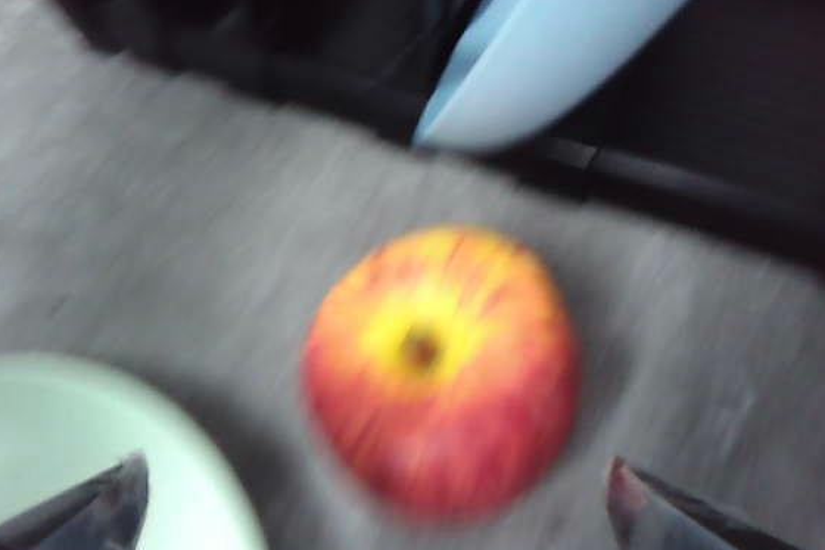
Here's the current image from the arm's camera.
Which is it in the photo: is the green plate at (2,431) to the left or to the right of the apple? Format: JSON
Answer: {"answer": "left"}
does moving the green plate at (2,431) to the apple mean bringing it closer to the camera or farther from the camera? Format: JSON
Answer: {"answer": "closer"}
